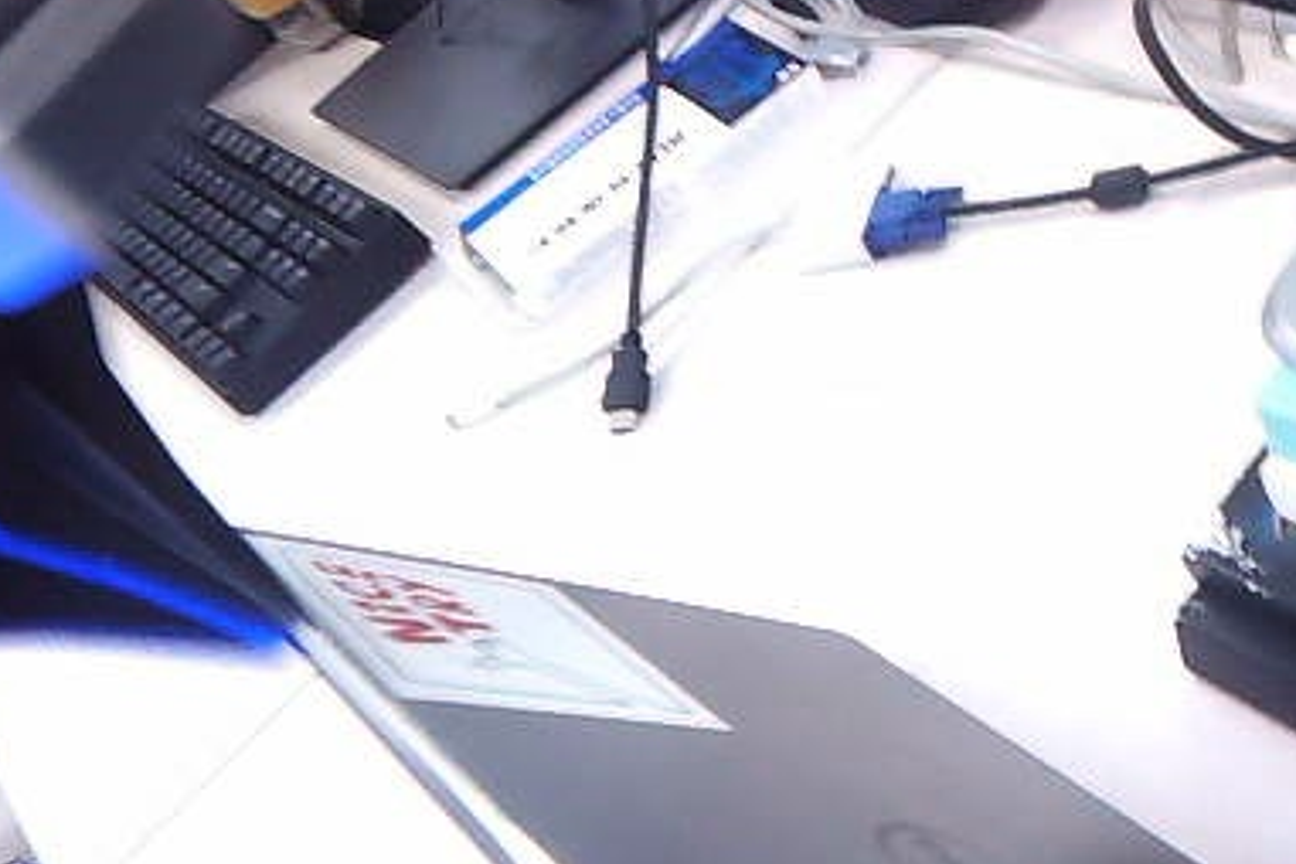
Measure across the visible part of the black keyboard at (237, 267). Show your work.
Real size ≈ 13.0 cm
Endpoints: (167, 345), (325, 172)
Apparent size = √((325 − 167)² + (345 − 172)²) = 234 px
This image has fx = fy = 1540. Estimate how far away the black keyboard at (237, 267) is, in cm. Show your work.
Distance from the camera = focal length × real size / apparent size = 1540 × 13.0 / 234 = 85.6 cm
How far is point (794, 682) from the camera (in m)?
0.430
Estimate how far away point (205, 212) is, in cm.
92.0
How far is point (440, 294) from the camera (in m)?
0.820
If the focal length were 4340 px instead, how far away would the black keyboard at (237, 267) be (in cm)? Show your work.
Distance from the camera = focal length × real size / apparent size = 4340 × 13.0 / 234 = 241.1 cm
